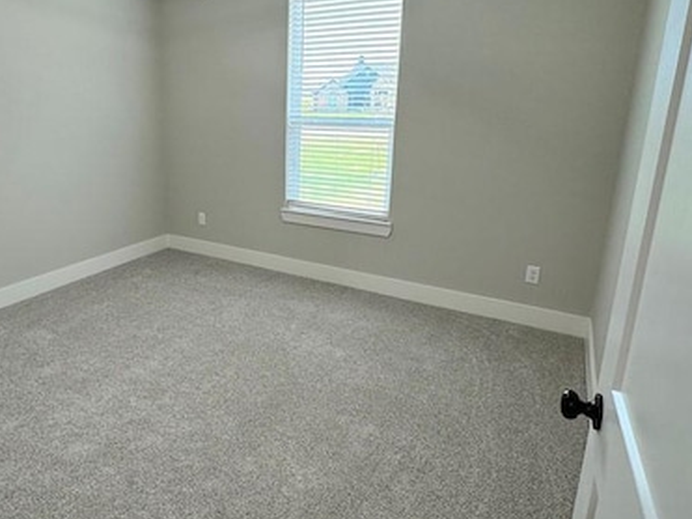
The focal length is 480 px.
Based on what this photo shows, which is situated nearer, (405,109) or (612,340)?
(612,340)

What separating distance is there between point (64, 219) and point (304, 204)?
6.18 feet

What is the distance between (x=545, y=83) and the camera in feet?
9.88

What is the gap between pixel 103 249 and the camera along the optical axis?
3.78 meters

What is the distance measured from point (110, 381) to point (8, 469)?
65 cm

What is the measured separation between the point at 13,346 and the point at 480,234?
298 centimetres

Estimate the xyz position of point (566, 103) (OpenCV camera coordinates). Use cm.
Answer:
(122, -92, 300)

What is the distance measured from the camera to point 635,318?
93 centimetres

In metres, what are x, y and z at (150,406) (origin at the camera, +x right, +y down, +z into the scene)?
(-0.94, 0.69, 2.23)

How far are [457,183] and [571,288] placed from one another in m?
0.92

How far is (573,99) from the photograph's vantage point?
298 centimetres

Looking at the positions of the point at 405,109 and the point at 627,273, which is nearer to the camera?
the point at 627,273

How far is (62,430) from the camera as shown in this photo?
79.0 inches

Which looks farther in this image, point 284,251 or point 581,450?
point 284,251

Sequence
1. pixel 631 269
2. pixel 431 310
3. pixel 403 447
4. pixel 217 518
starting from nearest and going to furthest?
1. pixel 631 269
2. pixel 217 518
3. pixel 403 447
4. pixel 431 310

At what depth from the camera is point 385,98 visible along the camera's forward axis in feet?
11.2

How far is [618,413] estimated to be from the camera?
3.07 ft

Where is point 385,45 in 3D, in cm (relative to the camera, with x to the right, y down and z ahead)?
(24, -149, 332)

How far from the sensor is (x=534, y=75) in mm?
3019

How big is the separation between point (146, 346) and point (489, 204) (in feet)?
7.62

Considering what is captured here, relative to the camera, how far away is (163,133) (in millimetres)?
4124

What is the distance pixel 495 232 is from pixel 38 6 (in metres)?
3.41

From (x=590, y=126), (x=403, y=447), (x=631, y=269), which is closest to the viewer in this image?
(x=631, y=269)
